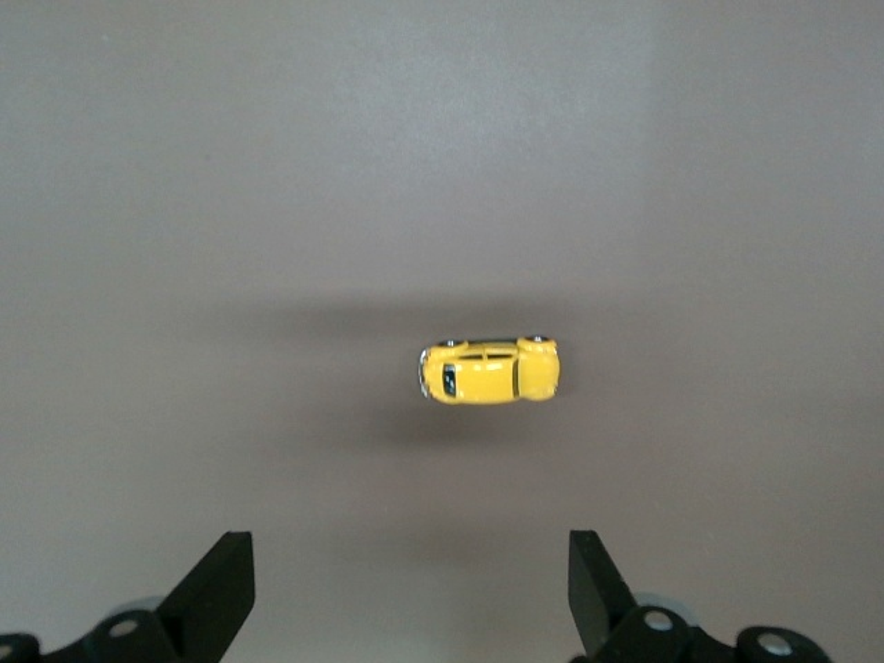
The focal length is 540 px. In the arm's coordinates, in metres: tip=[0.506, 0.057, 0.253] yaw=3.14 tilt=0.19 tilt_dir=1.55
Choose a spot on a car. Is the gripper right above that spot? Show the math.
Car: at (511, 369)
Going straight down, the gripper lands at: (433, 322)
Error right in the picture ≈ 0.058 m
Error up in the picture ≈ -0.028 m
Picture right, in the arm's axes = (cos(yaw), sin(yaw)) = (cos(3.14), sin(3.14)) = (-1.000, 0.002)
Picture up, in the arm's axes = (-sin(yaw), cos(yaw)) = (-0.002, -1.000)
Move = error right × picture right + error up × picture up = 0.058 × (-1.000, 0.002) + (-0.028) × (-0.002, -1.000) = (-0.058, 0.028) m
New position = tip + move = (0.506, 0.057) + (-0.058, 0.028) = (0.448, 0.085) m
Length of the move = √((-0.058)² + 0.028²) = 0.064 m
Lined up (within 0.02 m)? 0.064 ≥ 0.02, so no
